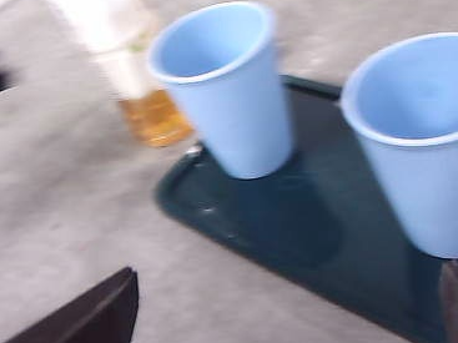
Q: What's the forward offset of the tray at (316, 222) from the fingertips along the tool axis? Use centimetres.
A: 22.1 cm
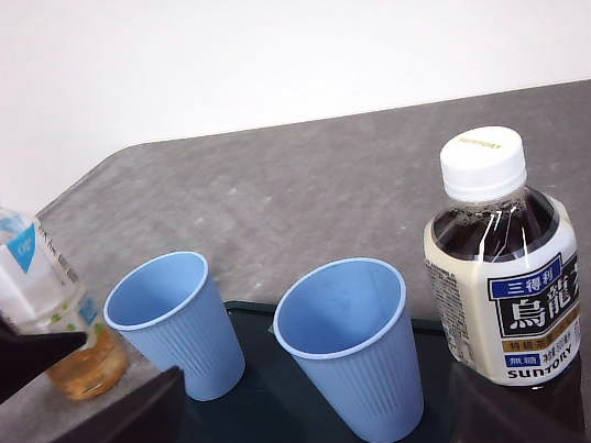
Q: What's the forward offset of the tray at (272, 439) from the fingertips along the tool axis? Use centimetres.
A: 18.8 cm
